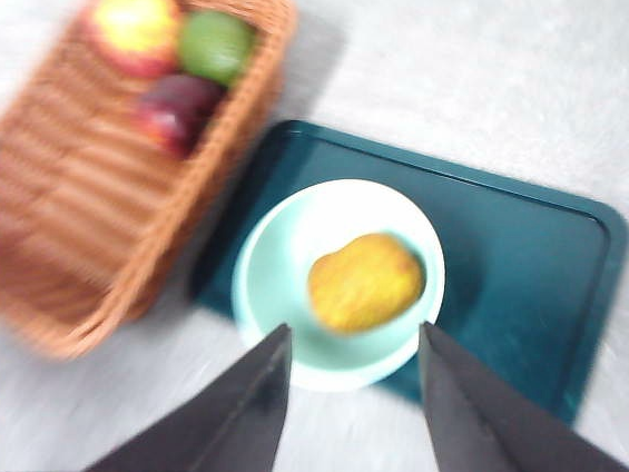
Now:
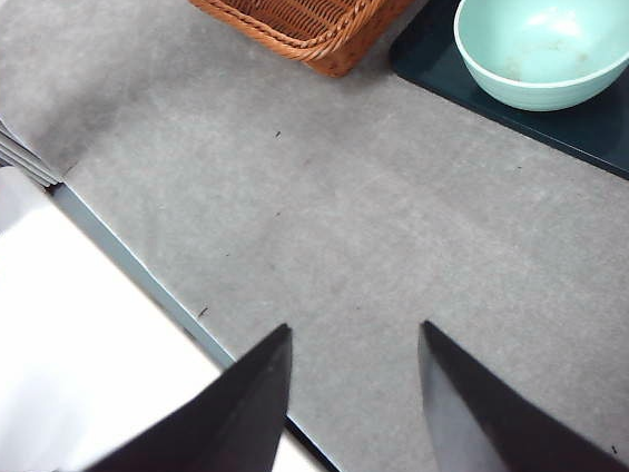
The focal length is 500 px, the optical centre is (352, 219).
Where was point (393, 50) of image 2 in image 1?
[196, 275]
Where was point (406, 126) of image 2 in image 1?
hidden
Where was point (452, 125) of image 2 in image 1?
hidden
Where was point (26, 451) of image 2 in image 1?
out of view
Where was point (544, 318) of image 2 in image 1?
out of view
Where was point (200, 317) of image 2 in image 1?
out of view
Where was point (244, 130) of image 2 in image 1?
[35, 407]
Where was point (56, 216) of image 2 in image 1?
out of view
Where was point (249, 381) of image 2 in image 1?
on the gripper
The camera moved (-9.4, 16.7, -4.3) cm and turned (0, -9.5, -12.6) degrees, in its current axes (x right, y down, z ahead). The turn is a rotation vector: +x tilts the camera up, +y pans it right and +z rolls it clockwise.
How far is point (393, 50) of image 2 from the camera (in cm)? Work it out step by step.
Same point in image 1: (196, 275)
Lens distortion: small
With the camera's turn undone = (196, 275) rotated by (0, 9.5, 12.6) degrees = (275, 248)
Parallax in y = 248 - 50 = 198 px
Pixels from centre = 248 - 219 = 29 px
Depth = (focal length * move down - pixels from centre * move ahead) / parallax = (500 * 16.7 - 29 * (-4.3)) / 198 = (8350 - (-124.7)) / 198 = 8474.7 / 198 = 42.8 cm
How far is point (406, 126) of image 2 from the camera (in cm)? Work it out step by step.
Same point in image 1: hidden, so can't triangulate
Depth ~ 39.2 cm
